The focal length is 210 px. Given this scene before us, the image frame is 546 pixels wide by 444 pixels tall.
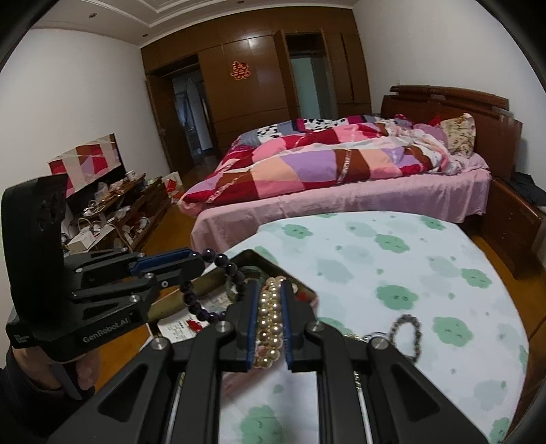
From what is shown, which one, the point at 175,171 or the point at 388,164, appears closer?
the point at 388,164

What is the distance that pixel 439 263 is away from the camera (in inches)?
10.46

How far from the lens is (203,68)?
234.3 cm

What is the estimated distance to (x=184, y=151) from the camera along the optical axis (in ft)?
11.64

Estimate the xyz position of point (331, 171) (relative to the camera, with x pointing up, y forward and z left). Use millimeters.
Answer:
(286, 904, -302)

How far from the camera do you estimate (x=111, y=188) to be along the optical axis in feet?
4.79

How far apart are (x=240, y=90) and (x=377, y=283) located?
10.815ft

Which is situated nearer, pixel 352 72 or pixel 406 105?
pixel 406 105

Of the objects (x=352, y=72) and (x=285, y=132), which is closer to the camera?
(x=285, y=132)

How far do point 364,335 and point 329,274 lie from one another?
0.397 feet

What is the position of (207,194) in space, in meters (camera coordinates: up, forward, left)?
(0.181, 0.952, 0.277)

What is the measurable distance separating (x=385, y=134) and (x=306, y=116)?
2.78 meters

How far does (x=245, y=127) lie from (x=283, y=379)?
131.78 inches

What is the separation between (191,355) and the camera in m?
0.06

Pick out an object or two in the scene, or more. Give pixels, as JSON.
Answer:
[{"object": "bunched pearl necklace", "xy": [271, 318]}]

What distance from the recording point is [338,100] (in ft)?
8.69

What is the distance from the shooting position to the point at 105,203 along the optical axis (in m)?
1.28

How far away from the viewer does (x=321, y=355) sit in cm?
6.6
